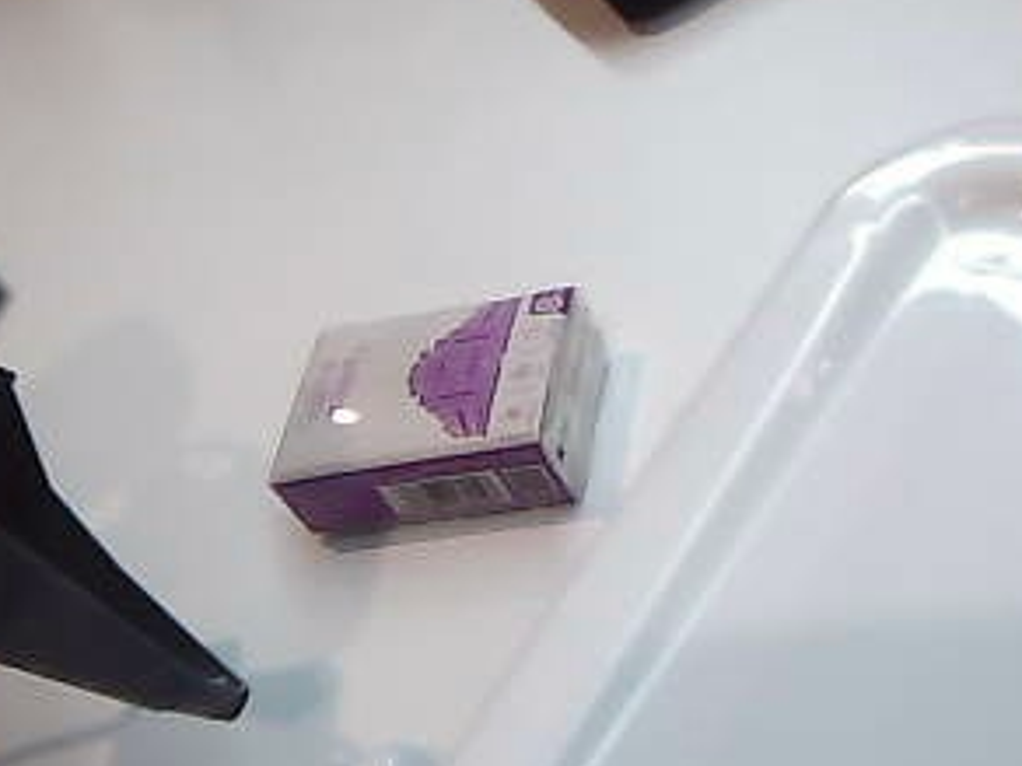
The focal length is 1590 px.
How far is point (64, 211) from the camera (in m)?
0.592
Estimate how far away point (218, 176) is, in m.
0.566
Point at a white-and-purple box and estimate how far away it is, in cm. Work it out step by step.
Location: (453, 414)
Opposite edges: (285, 435), (600, 390)
Size in pixels = √((600 − 285)² + (435 − 390)²) = 318 px
True size ≈ 8.0 cm
Depth = focal length × true size ÷ size in pixels = 1590 × 8.0 ÷ 318 = 40.0 cm
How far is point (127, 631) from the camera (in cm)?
32.9
